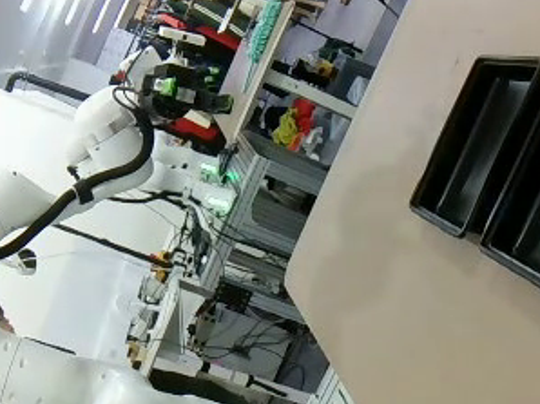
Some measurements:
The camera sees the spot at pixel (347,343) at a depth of 81.0 centimetres.
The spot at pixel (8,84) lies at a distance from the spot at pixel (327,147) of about 232.4 centimetres.
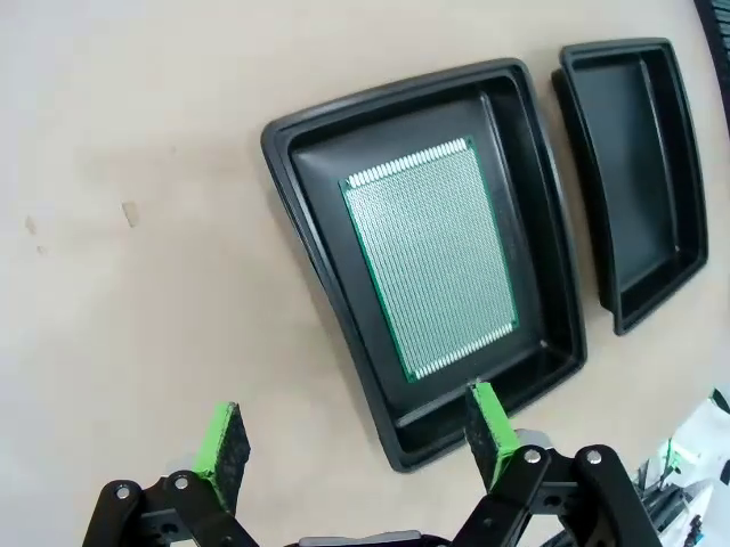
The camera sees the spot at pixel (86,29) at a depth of 14.4 centimetres.
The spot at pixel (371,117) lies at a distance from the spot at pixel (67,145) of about 14.9 centimetres.
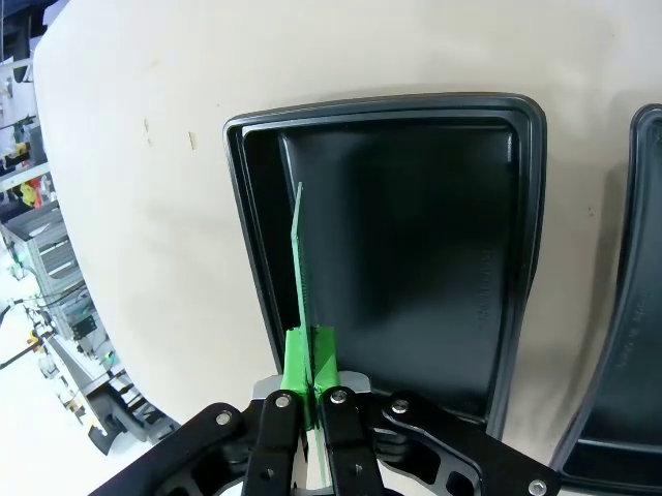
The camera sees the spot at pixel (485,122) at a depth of 12.7 centimetres.
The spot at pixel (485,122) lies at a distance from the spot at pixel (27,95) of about 408.3 centimetres.
